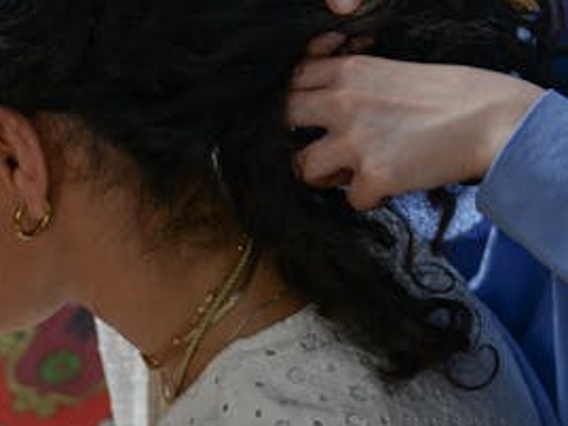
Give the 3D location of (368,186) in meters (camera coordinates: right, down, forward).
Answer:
(0.05, -0.02, 1.05)

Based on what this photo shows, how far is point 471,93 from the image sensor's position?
1060 mm

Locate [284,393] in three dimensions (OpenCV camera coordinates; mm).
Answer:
(0, 122, 1125)

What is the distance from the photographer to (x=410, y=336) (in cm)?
114

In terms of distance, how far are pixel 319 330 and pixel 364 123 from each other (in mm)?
177

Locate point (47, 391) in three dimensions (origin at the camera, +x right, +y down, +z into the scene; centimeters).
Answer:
(-31, 23, 217)

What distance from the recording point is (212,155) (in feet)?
3.67

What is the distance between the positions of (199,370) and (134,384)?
19 cm

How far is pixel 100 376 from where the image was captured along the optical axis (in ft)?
7.17

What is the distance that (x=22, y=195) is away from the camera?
3.68 ft

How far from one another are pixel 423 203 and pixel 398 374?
285mm

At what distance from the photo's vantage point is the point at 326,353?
3.75 feet

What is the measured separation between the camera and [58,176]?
44.3 inches

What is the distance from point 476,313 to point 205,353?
22 centimetres

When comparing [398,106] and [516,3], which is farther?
[516,3]

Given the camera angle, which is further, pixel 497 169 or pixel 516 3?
pixel 516 3

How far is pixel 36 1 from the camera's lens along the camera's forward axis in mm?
1035

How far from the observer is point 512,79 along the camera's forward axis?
42.3 inches

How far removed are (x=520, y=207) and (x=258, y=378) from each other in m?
0.22

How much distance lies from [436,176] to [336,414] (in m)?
0.18
